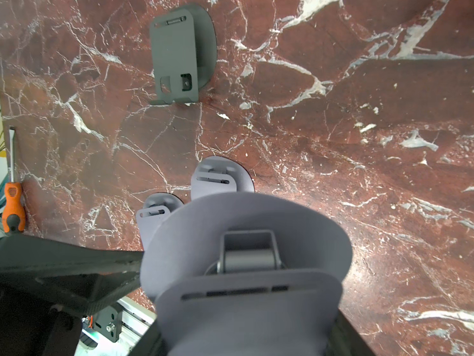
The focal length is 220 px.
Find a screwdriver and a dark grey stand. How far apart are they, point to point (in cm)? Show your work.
Screwdriver: at (12, 207), depth ≈ 41.7 cm
Dark grey stand: at (179, 55), depth ≈ 22.4 cm
Gap in the image plane ≈ 42.1 cm
Depth gap = 41.7 - 22.4 = 19.3 cm
Distance = sqrt(gap in the image plane^2 + depth gap^2) = sqrt(42.1^2 + 19.3^2) = 46.3 cm
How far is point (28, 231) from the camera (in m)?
0.446
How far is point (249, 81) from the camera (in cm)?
22.1
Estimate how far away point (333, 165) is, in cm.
20.6
